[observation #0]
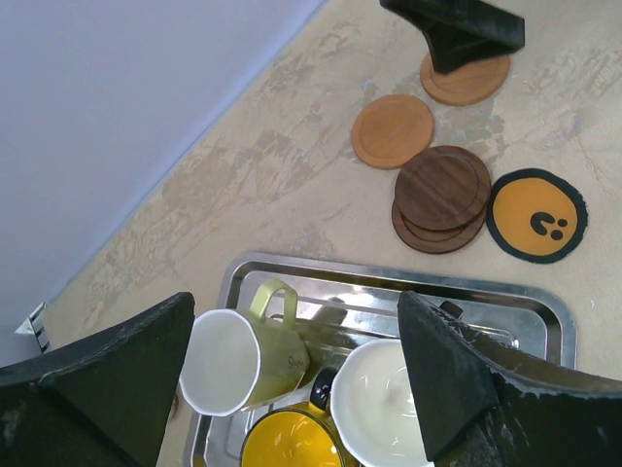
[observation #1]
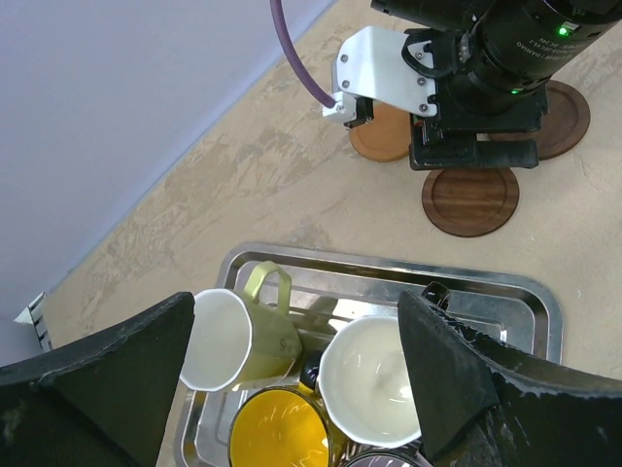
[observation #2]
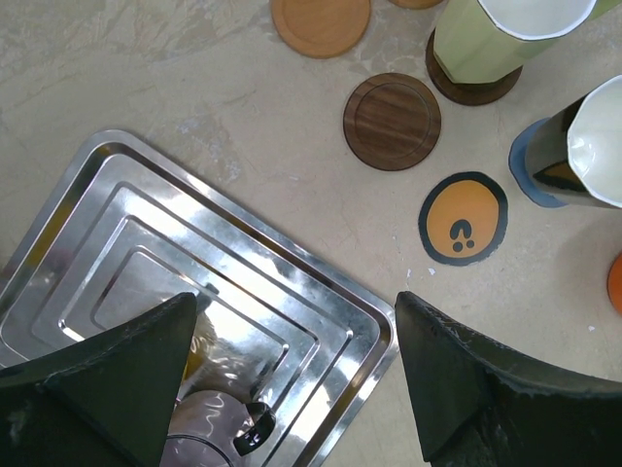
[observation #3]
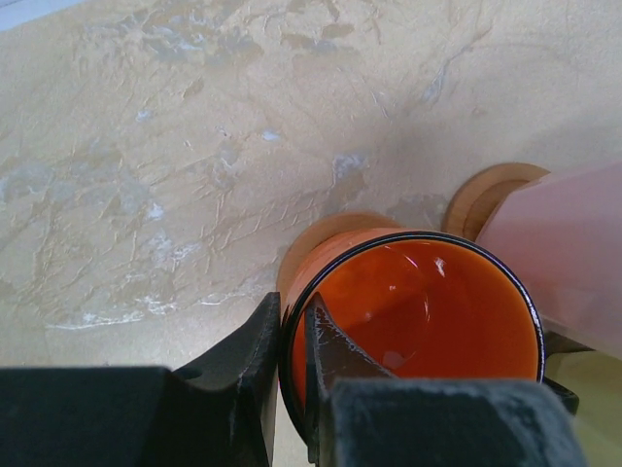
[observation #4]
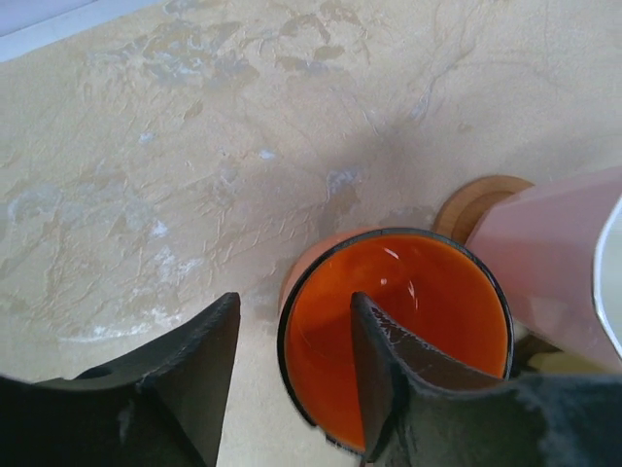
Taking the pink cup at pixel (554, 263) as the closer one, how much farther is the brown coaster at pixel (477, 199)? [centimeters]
9.4 cm

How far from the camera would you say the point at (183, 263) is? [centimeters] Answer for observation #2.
35.9 cm

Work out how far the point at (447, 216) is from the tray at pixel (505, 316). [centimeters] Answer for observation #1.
10.7 cm

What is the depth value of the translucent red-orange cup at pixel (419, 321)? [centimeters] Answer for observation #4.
20.1 cm

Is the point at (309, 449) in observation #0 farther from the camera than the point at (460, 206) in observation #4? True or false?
true

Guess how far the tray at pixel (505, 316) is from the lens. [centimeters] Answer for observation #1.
33.4 cm

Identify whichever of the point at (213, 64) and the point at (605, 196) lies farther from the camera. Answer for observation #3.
the point at (213, 64)

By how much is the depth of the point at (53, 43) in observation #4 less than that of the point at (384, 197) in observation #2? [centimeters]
14.0 cm

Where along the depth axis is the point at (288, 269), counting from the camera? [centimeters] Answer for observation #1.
42.9 cm

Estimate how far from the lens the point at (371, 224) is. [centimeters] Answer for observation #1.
40.8 cm

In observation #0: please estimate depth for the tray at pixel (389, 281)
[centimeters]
37.8 cm

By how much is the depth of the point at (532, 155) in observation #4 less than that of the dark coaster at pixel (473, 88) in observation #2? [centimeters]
10.3 cm

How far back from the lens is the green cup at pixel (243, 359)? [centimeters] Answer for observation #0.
32.0 cm

